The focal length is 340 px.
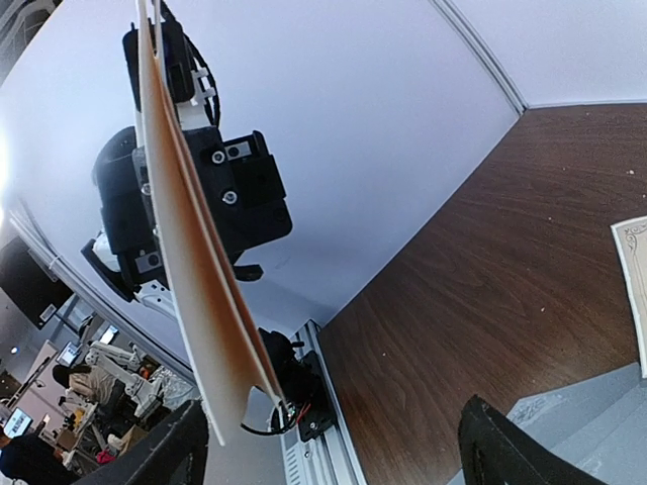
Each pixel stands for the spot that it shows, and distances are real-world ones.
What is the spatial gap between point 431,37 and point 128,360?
4.770 ft

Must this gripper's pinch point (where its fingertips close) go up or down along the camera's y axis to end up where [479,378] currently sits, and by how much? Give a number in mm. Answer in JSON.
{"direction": "down", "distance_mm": 101}

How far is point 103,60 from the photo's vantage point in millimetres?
526

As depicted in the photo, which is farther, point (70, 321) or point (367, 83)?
point (70, 321)

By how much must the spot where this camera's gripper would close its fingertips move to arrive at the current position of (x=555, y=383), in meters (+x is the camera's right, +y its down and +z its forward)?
(0.219, 0.085, 0.171)

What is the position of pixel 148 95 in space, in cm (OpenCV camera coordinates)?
(-4.7, -3.8, 7.6)

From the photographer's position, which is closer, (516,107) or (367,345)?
(367,345)

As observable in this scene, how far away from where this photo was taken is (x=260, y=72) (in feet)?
1.980

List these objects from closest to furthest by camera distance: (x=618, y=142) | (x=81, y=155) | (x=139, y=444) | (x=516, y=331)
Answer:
(x=139, y=444), (x=516, y=331), (x=618, y=142), (x=81, y=155)

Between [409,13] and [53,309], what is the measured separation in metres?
1.101

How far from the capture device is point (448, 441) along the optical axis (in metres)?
0.309

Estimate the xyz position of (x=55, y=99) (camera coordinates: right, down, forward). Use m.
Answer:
(-0.575, -0.296, 0.519)

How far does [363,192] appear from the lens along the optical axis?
2.299 feet

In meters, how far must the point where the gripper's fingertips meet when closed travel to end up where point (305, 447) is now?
0.446

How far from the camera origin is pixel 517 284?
39.3 centimetres

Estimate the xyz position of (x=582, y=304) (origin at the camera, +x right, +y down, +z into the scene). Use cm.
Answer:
(27.3, 6.9, 29.4)

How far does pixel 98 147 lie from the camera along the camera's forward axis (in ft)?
1.865

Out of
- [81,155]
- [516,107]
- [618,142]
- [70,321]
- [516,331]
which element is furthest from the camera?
[70,321]

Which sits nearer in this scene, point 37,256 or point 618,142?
point 618,142

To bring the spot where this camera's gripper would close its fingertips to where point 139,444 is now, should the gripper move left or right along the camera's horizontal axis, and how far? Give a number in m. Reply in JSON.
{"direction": "left", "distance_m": 0.047}

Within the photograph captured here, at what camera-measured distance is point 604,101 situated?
46.3 cm

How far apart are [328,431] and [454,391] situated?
0.678 feet

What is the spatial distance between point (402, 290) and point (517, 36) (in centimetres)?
57.2

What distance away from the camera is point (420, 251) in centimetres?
62.6

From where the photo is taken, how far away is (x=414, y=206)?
2.396 feet

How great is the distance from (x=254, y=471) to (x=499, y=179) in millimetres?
684

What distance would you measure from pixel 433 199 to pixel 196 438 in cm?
72.1
